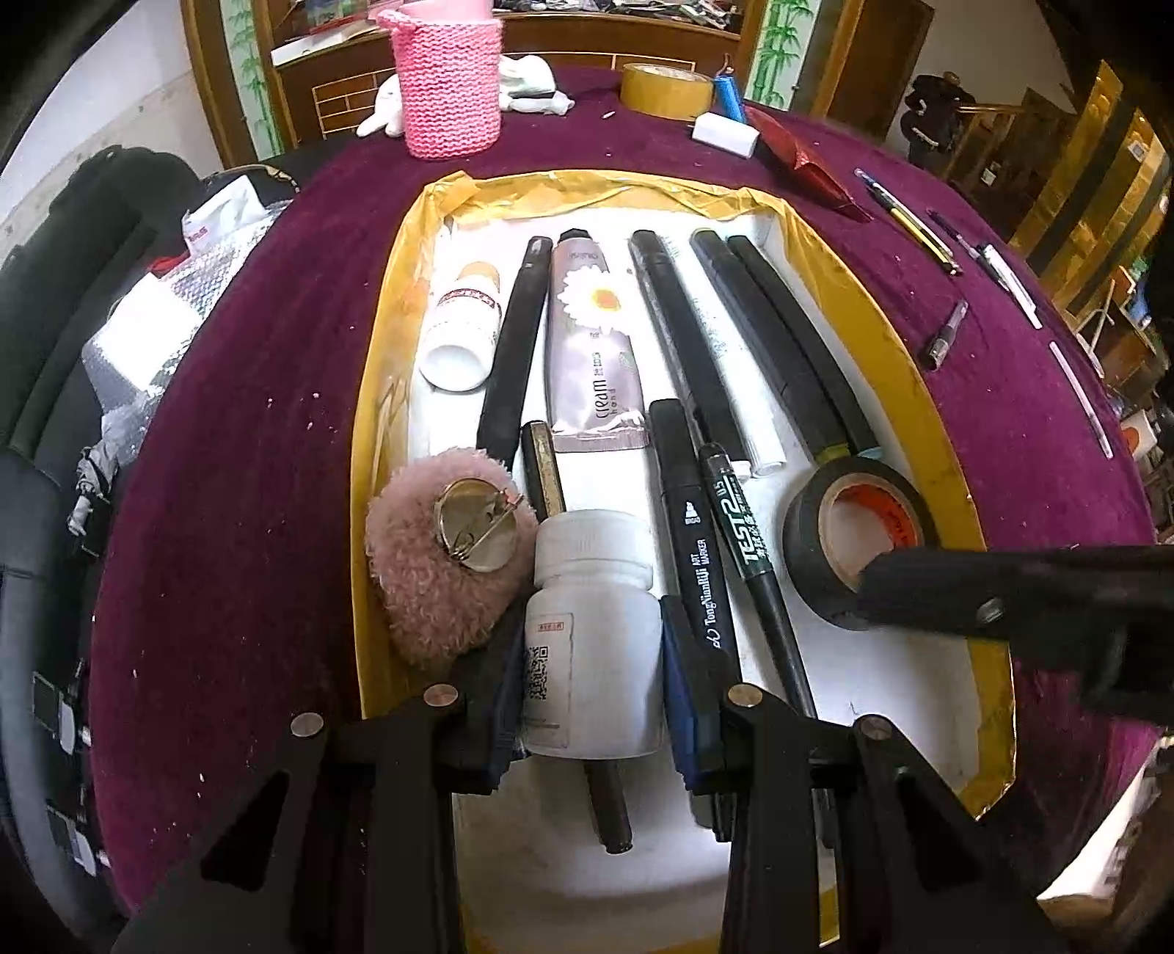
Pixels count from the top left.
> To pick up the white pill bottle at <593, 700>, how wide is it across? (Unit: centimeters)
3.0cm
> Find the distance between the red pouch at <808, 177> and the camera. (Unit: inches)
10.1in
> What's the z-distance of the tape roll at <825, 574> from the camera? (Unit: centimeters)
12.4cm
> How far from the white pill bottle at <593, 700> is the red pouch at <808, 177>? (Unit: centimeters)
37.8cm
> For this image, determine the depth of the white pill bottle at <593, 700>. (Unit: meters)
0.085m
